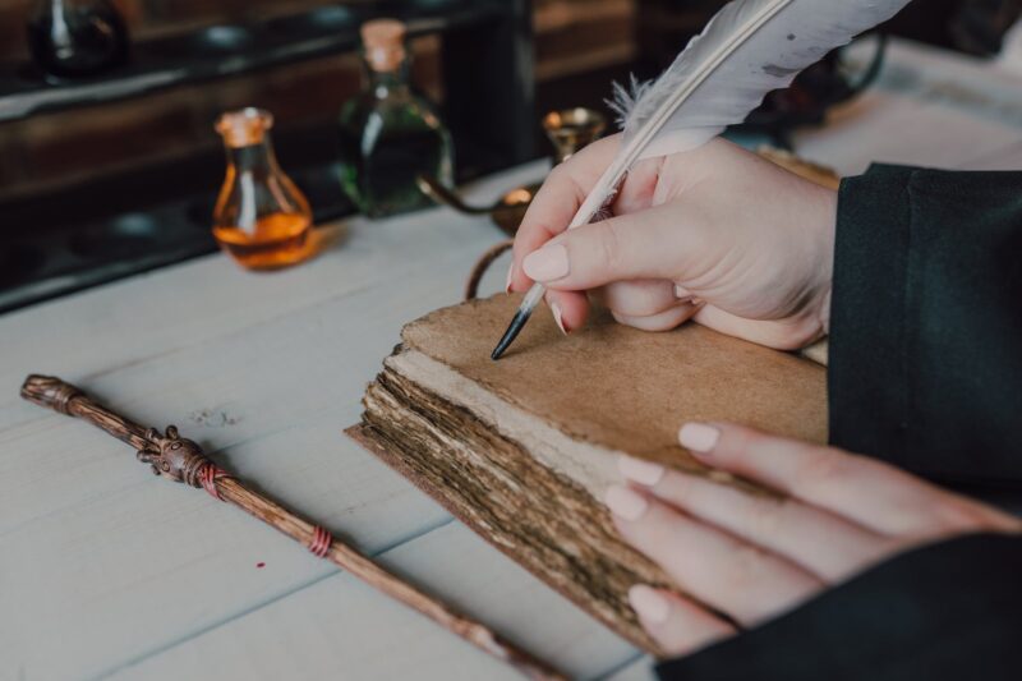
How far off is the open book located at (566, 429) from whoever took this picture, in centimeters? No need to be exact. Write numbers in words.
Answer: sixty-four centimetres
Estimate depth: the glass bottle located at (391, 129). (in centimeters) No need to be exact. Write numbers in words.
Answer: ninety-five centimetres
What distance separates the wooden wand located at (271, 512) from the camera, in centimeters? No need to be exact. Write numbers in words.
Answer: sixty-eight centimetres
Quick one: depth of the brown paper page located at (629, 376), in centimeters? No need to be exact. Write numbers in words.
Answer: sixty-nine centimetres
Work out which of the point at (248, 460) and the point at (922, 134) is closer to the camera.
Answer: the point at (248, 460)
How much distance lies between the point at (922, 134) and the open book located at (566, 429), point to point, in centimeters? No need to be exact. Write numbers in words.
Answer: fifty-seven centimetres
